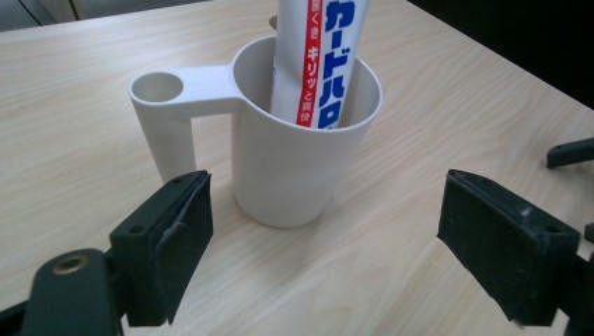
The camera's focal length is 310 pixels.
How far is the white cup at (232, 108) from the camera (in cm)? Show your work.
Real size ≈ 10.0 cm
Endpoints: (149, 73), (350, 158)
Size in the image = √((350 - 149)² + (158 - 73)²) = 218 px
Distance = focal length × real size / size in the image = 310 × 10.0 / 218 = 14.2 cm
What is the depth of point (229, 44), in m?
0.33
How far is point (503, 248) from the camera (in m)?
0.07
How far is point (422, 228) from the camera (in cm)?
22.4
